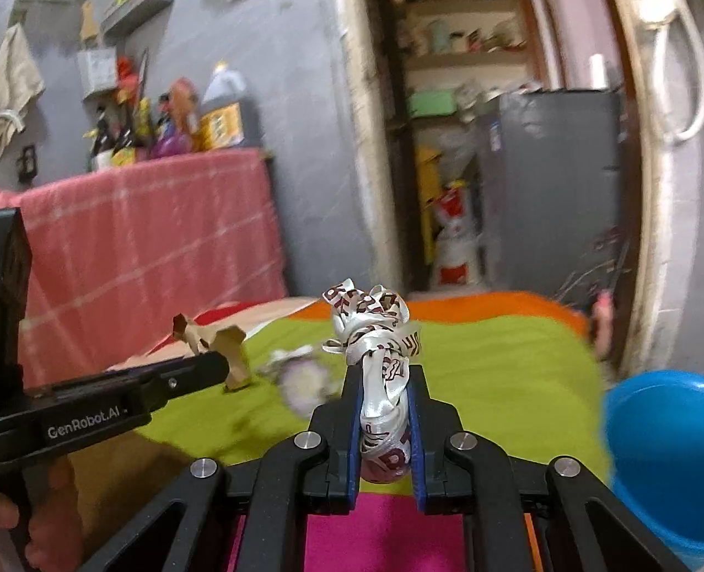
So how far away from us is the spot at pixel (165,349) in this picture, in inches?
The estimated depth of the spot at pixel (165,349) from the camera is 14.2 inches.
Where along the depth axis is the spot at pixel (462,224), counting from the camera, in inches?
The spot at pixel (462,224) sits 62.2 inches from the camera.
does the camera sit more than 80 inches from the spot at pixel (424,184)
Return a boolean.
false
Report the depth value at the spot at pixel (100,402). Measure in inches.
In camera coordinates, the spot at pixel (100,402) has a depth of 3.7 inches.
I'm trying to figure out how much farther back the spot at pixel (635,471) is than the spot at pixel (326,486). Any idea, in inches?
How much farther the spot at pixel (635,471) is than the spot at pixel (326,486) from the camera: 9.5 inches.
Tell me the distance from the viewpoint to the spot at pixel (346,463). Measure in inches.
The distance from the camera to the spot at pixel (346,463) is 2.8 inches.
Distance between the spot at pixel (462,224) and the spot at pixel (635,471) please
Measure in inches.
Measured in 3D, the distance from the spot at pixel (462,224) to the spot at pixel (635,471) is 55.3 inches.
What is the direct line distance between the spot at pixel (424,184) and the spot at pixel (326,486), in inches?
Measured point to point, the spot at pixel (424,184) and the spot at pixel (326,486) are 65.5 inches apart.
